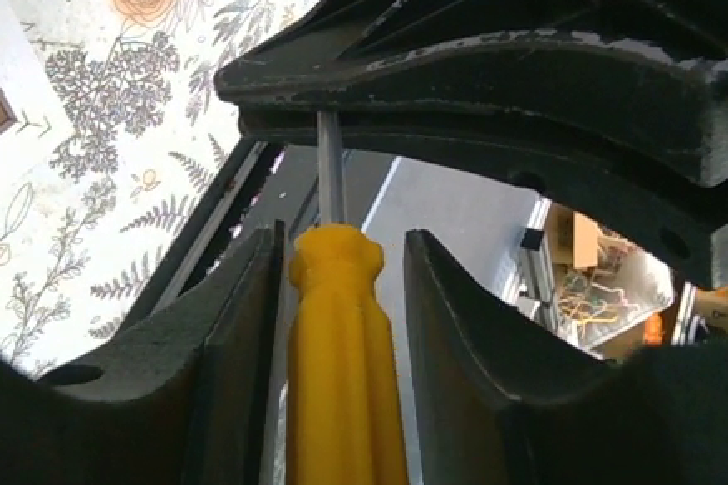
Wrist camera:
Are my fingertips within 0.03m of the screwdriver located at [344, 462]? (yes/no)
no
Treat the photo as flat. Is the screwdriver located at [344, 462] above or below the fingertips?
below
